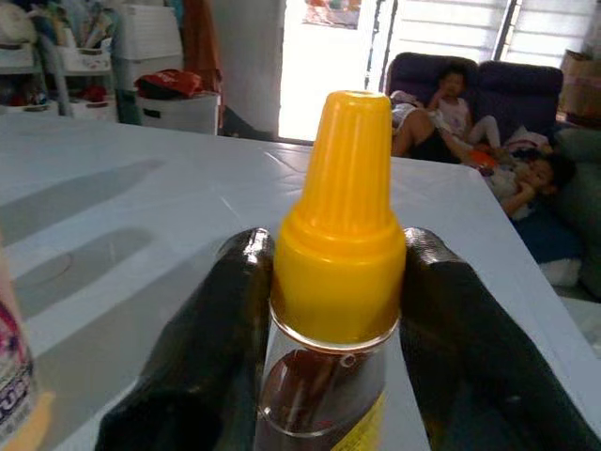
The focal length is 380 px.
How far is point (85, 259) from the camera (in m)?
0.295
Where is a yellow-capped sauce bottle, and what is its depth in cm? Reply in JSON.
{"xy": [339, 263], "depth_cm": 7.1}
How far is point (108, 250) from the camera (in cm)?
31.0
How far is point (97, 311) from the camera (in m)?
0.246
